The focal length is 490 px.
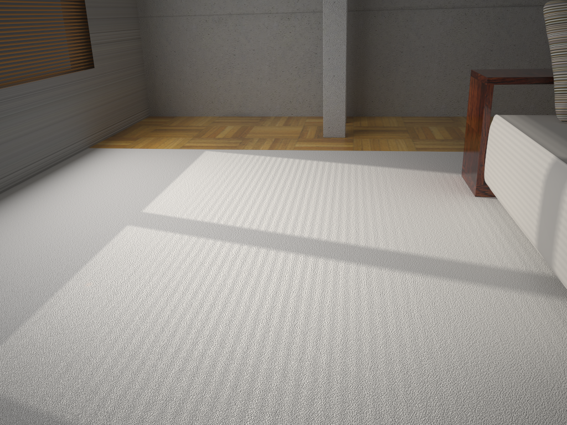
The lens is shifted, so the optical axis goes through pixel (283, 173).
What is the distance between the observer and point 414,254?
7.51 ft

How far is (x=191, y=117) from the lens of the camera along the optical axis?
553 centimetres

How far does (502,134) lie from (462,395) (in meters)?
1.53

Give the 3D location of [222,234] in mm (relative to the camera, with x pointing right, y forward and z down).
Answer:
(-317, 2561, 319)

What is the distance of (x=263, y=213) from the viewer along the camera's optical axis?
281 cm

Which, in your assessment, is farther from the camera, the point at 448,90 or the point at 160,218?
the point at 448,90

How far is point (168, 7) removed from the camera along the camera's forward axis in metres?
5.22

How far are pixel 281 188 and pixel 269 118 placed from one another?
2243 mm

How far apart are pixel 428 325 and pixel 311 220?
3.40 feet

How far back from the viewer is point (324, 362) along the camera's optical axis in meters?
1.60

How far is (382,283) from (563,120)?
1.31 metres

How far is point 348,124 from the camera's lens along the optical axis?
4941mm

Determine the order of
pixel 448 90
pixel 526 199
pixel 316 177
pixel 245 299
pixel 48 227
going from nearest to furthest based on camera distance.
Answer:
pixel 245 299, pixel 526 199, pixel 48 227, pixel 316 177, pixel 448 90

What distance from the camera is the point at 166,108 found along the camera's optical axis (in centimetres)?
558

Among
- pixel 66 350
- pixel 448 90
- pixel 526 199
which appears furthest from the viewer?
pixel 448 90

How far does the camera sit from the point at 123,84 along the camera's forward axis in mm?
4969

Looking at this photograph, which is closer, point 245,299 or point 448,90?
point 245,299

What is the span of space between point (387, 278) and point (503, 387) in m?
0.69

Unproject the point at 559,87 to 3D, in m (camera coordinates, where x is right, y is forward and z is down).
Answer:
(1.41, 2.51, -0.44)

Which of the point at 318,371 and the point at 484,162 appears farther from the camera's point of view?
the point at 484,162

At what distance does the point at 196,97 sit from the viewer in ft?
18.0

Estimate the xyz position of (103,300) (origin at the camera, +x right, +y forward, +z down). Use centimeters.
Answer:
(-73, 199, 52)

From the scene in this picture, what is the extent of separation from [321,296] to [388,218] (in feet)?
2.84
